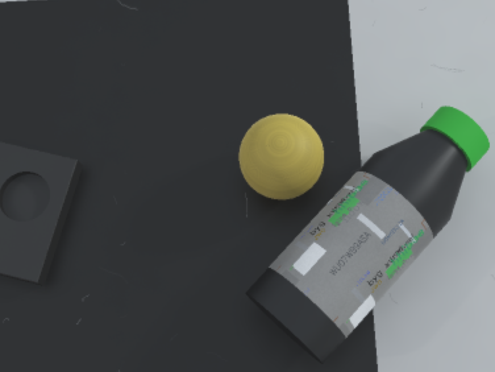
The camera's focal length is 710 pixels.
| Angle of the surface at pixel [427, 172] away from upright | 68 deg |
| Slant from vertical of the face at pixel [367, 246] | 77 deg |
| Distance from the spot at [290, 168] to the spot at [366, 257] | 54 millimetres |
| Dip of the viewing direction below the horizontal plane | 73 deg |
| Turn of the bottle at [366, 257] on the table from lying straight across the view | 47 deg |
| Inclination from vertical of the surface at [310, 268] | 73 deg |
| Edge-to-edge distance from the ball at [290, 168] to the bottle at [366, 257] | 12 millimetres |
